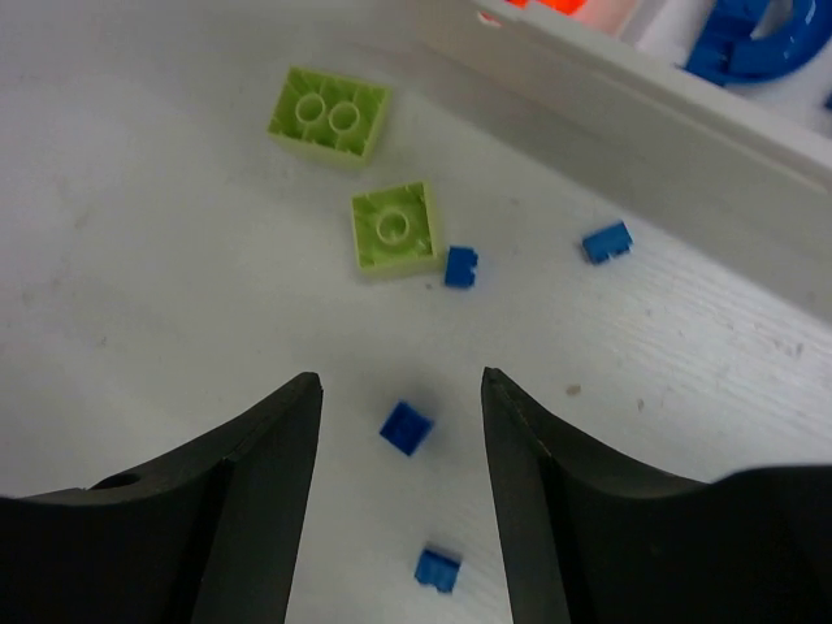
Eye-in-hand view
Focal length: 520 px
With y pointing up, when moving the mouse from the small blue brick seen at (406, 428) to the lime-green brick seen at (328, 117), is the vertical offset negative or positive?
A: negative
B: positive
B
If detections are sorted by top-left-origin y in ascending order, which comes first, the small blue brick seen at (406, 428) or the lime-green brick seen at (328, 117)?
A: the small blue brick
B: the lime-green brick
B
